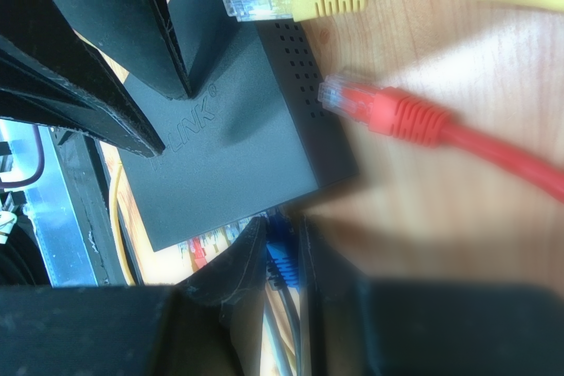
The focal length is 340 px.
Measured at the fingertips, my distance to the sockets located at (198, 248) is 7 centimetres.
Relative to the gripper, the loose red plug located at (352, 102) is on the right.
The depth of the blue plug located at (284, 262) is 14 centimetres.
